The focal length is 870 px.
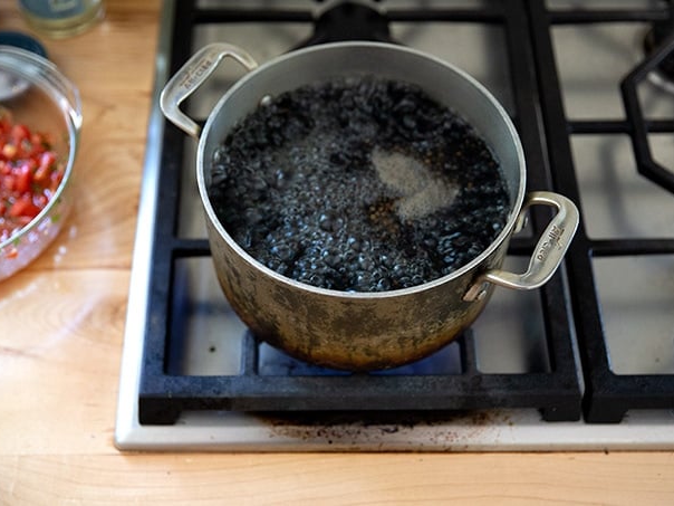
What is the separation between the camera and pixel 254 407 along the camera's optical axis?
0.66 metres

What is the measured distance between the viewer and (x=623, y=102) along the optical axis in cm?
83

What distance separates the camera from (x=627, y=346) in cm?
73

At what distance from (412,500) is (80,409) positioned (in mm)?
272

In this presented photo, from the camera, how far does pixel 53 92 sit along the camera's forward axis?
2.72 ft

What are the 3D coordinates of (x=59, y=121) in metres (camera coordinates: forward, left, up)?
(0.84, 0.27, 0.13)

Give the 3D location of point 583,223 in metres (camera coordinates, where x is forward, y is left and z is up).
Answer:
(0.74, -0.21, 0.02)

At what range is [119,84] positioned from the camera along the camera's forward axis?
867mm

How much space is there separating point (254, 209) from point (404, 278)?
13 cm

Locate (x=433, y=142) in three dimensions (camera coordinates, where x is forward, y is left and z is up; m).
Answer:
(0.71, -0.08, 0.09)

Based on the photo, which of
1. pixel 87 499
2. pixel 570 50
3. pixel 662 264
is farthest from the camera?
pixel 570 50

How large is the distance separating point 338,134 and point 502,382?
0.78 ft

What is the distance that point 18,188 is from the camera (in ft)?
2.58

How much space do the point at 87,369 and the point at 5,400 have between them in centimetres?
7

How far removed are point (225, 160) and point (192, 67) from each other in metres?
0.07

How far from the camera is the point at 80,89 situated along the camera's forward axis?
0.86 metres

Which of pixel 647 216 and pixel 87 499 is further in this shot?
pixel 647 216

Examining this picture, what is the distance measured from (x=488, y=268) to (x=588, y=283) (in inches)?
6.8

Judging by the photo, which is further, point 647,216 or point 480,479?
point 647,216

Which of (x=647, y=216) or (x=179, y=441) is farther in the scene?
(x=647, y=216)

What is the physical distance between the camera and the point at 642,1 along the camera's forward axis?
3.10 feet

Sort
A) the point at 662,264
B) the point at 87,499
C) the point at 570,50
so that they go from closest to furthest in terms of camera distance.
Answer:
the point at 87,499 → the point at 662,264 → the point at 570,50

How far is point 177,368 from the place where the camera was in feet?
2.34
